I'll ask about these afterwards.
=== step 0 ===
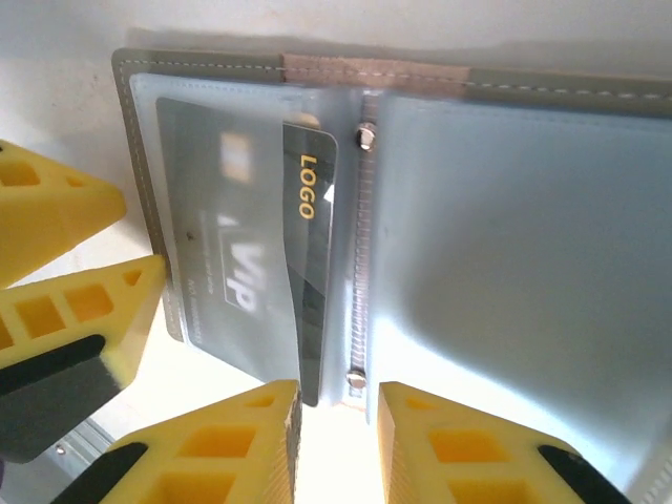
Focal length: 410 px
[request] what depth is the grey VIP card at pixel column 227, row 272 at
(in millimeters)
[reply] 124 mm
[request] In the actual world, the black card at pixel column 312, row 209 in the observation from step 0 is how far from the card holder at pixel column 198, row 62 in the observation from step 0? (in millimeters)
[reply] 54 mm
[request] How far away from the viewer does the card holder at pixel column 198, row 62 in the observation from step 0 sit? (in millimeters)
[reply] 112 mm
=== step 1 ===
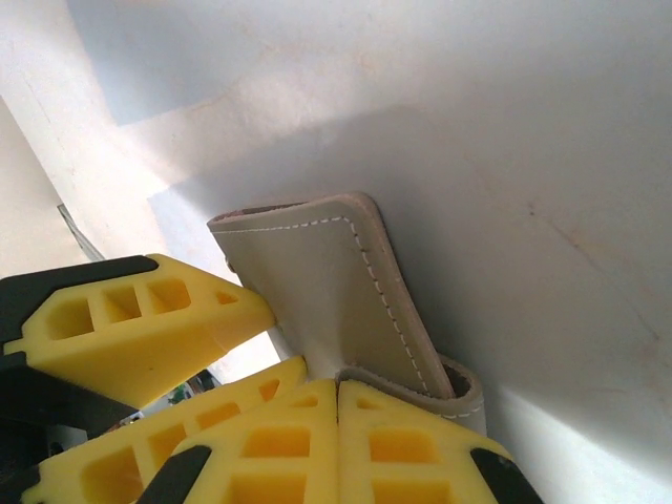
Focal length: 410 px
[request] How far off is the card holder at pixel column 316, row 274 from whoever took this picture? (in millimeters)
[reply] 91 mm
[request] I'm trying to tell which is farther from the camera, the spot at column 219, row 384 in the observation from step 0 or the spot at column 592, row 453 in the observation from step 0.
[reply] the spot at column 219, row 384 in the observation from step 0
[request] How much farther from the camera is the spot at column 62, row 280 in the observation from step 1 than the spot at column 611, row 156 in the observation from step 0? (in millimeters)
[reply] 40 mm
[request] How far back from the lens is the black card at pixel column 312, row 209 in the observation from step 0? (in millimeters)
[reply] 97 mm
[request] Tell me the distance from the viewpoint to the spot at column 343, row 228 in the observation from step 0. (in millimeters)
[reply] 98 mm
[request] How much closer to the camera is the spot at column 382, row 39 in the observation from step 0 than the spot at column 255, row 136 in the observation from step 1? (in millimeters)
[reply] 23 mm
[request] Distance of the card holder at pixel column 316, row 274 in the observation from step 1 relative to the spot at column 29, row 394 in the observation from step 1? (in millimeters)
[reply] 81 mm
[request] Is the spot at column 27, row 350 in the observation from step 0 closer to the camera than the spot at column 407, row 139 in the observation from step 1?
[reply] no
